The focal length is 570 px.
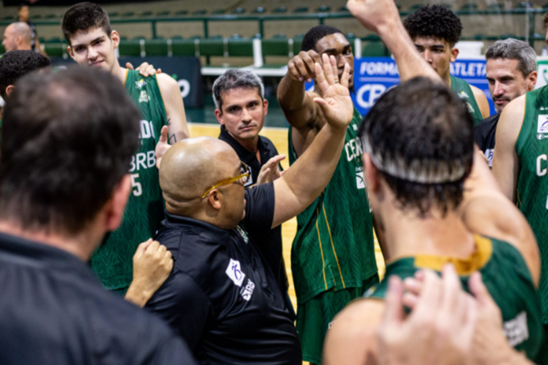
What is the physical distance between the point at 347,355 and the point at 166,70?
35.9ft

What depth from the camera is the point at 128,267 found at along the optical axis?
118 inches

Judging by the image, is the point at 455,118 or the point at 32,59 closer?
the point at 455,118

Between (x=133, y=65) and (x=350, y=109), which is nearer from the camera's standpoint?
(x=350, y=109)

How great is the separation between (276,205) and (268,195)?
2.2 inches

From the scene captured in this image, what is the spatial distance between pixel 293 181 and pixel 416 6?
11268 mm

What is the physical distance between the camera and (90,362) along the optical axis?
96 centimetres

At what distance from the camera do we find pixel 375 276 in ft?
10.2

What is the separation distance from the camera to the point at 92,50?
3.12 meters

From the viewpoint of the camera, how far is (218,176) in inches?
83.6

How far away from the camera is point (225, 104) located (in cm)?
376

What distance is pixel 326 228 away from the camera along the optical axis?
2.99m

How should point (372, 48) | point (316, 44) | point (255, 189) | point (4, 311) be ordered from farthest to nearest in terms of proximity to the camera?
point (372, 48)
point (316, 44)
point (255, 189)
point (4, 311)

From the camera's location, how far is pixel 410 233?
4.10 feet

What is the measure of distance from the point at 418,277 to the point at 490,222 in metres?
0.48

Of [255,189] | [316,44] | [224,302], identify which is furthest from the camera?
[316,44]

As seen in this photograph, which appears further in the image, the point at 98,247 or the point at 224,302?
the point at 98,247

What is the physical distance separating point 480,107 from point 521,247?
8.64ft

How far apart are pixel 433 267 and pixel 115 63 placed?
2.47 metres

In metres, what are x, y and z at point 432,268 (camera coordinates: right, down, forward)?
(0.33, 0.18, 1.19)

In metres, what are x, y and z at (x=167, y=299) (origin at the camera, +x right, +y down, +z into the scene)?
(-0.36, 0.39, 1.93)

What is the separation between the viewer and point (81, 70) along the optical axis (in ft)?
3.57

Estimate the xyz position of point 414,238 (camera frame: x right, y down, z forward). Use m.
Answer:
(0.30, 0.12, 1.25)
